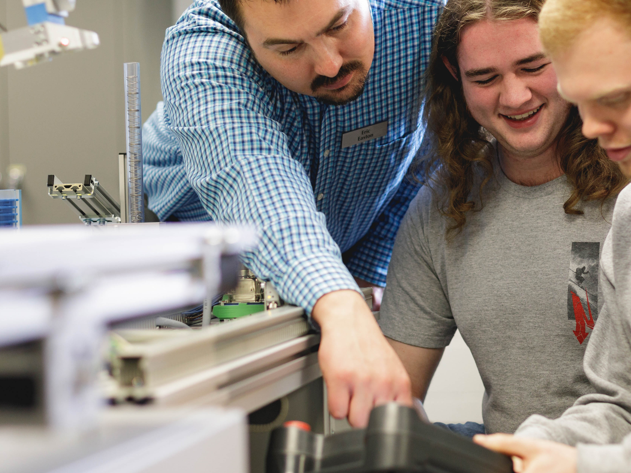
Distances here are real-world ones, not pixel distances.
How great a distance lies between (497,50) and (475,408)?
202cm

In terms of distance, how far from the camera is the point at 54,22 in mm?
910

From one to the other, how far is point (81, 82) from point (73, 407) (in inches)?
121

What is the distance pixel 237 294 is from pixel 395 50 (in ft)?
1.92

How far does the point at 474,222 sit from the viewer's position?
1.45 m

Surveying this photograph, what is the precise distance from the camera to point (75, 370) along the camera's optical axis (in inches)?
22.9

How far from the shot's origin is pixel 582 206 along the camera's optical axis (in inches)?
54.0

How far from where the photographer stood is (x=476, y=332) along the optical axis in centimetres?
141

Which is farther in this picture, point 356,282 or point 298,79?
point 356,282

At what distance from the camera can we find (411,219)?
1512 mm

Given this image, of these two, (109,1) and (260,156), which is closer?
(260,156)

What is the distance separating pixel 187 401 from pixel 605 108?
509mm

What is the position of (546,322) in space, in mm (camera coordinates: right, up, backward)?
(372, -139, -1356)

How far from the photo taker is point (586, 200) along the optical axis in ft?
4.49

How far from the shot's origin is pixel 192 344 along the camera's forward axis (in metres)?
0.80

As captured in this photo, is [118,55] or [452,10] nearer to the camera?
[452,10]

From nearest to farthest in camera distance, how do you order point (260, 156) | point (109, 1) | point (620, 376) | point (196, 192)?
1. point (620, 376)
2. point (260, 156)
3. point (196, 192)
4. point (109, 1)

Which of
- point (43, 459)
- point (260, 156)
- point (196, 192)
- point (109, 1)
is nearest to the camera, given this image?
point (43, 459)

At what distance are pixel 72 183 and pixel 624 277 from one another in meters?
1.21

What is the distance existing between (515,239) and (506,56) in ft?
0.99

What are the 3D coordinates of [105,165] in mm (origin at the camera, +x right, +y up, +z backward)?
(-816, 282, -3472)

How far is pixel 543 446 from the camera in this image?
85cm

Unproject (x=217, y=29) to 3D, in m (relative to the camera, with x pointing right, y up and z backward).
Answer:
(-0.17, 0.36, -1.53)
